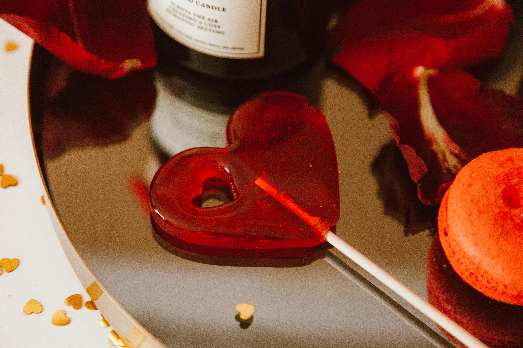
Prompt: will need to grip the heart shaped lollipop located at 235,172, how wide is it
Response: My estimate is 0.053 metres.

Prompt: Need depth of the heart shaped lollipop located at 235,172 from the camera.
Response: The depth is 0.207 metres.

